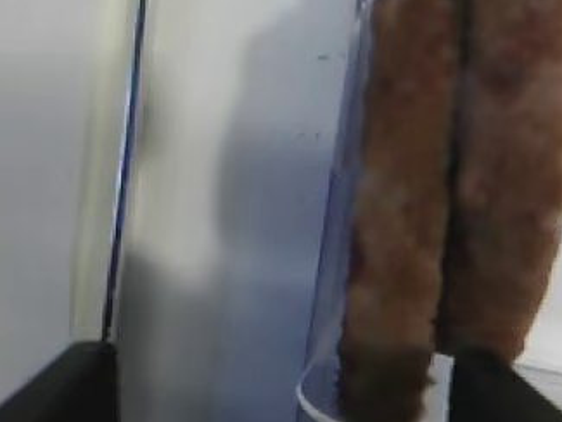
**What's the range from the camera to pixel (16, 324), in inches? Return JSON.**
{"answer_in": 9.5}

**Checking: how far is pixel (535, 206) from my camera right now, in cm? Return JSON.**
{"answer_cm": 11.4}

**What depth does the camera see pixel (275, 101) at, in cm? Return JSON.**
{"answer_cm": 21.8}

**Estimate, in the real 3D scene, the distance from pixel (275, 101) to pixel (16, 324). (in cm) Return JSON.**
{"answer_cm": 9.8}

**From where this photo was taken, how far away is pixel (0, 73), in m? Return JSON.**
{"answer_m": 0.233}

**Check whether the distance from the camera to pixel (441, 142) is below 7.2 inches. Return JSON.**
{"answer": true}

